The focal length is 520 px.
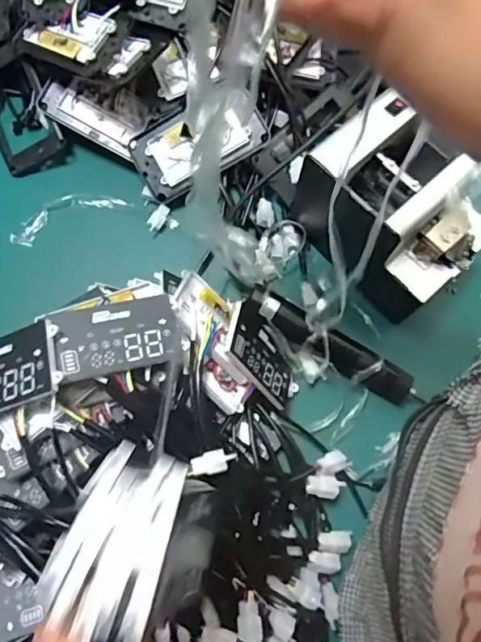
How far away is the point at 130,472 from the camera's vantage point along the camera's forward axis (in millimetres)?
239

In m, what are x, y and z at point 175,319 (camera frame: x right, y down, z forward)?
(-0.059, -0.001, 0.466)

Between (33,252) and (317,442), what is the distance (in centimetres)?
40.3

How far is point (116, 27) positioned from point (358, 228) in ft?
1.185

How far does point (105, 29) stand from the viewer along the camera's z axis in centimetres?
58.7

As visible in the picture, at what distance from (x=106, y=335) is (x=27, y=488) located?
5.98 inches

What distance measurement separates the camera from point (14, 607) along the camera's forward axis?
0.503 metres

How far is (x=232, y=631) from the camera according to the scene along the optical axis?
46.0 cm

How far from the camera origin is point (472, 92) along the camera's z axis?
0.887 ft

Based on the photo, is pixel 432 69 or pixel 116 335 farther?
pixel 116 335

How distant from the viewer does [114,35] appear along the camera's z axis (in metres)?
0.587

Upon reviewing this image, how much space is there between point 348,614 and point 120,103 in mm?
608

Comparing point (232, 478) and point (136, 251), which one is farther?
point (136, 251)

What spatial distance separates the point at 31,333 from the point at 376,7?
13.36 inches

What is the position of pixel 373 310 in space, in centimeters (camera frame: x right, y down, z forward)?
(15.2, -1.2, 60.6)

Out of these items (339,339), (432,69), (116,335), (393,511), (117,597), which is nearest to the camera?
(117,597)

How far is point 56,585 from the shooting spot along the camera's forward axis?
0.223 meters

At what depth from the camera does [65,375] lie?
1.359 feet

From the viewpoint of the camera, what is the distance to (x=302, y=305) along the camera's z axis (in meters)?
0.602

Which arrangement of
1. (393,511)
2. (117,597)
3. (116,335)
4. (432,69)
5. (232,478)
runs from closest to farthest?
1. (117,597)
2. (432,69)
3. (393,511)
4. (116,335)
5. (232,478)

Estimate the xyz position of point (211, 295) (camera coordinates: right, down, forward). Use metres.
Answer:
(-0.030, -0.026, 0.525)
